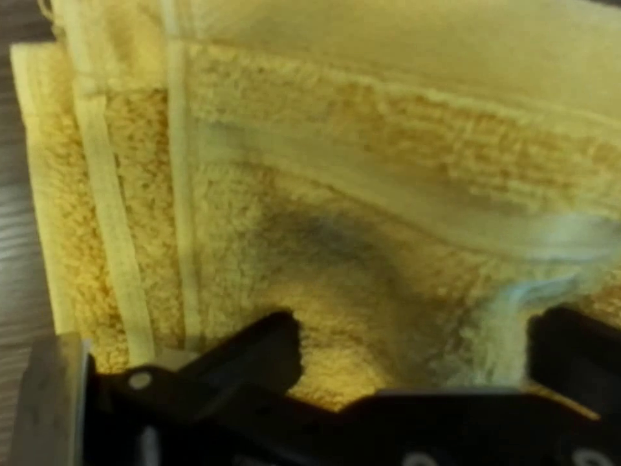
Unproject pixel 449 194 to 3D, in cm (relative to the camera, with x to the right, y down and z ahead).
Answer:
(3.3, -0.9, 11.4)

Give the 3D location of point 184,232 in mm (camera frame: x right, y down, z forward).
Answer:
(-33, 0, 123)

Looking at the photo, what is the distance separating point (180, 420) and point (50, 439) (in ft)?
0.069

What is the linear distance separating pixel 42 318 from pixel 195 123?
7.0 centimetres

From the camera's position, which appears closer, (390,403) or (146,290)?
(390,403)

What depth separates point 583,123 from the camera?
0.355 feet

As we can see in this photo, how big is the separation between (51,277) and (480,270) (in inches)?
4.30

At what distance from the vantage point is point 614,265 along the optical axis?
4.68 inches

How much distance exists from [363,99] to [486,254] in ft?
0.156

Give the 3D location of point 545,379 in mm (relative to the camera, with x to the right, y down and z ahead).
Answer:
(61, 38, 123)

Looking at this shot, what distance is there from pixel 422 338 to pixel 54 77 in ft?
0.362

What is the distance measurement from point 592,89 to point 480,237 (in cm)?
4.2

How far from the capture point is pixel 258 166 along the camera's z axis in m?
0.120

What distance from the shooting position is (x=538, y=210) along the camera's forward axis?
0.110 meters

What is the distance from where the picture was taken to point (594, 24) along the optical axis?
0.359ft

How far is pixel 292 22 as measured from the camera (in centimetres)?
11.2

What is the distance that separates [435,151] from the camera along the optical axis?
0.111 m

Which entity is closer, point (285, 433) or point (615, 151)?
point (285, 433)

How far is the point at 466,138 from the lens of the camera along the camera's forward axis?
10.9 cm

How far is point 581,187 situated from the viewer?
10.9 cm
